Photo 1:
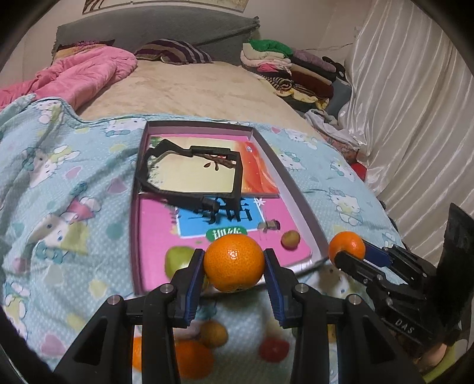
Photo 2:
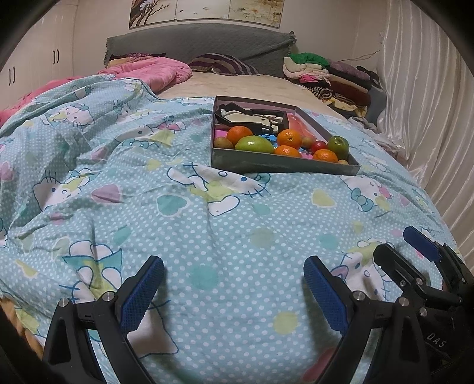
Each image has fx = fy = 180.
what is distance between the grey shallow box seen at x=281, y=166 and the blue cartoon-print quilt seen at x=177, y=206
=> 5.3 in.
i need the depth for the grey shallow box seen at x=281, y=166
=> 8.6 in.
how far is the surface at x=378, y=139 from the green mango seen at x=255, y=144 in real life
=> 56.3 in.
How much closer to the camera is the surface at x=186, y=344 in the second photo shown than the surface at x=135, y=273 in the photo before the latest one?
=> 2.1 in.
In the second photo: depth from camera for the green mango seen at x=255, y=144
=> 8.3 in.
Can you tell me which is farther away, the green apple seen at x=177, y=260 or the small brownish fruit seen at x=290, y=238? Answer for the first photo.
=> The small brownish fruit.
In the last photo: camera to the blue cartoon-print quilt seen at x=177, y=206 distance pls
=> 6.2 in.
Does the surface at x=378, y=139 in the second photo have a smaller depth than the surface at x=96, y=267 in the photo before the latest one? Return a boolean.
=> False
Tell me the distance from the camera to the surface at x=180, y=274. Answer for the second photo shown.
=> 4.5 in.
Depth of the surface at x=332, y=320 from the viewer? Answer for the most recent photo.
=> 2.5 in.
